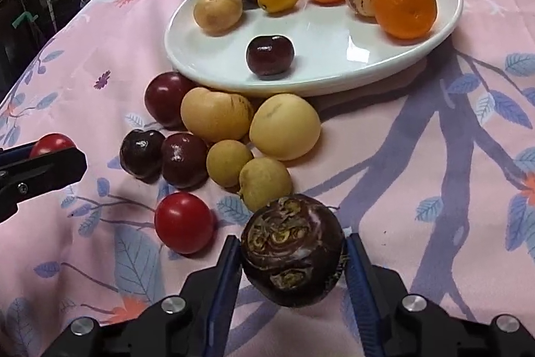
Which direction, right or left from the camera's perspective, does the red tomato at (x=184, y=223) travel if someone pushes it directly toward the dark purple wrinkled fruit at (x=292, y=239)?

Right.

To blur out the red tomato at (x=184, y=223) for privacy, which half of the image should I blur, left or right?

Left.

